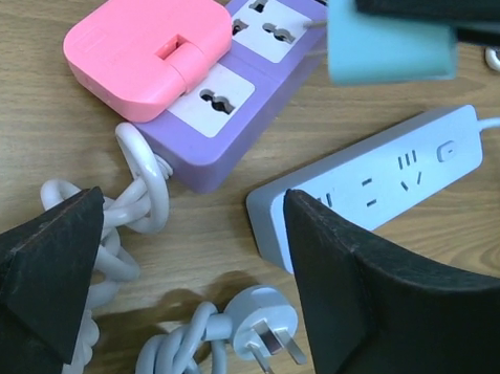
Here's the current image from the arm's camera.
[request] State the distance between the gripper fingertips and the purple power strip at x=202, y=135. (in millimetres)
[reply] The gap is 31 millimetres.
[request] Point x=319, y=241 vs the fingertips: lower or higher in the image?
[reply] In the image, point x=319, y=241 appears lower than the fingertips.
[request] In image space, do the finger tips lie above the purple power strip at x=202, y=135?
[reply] No.
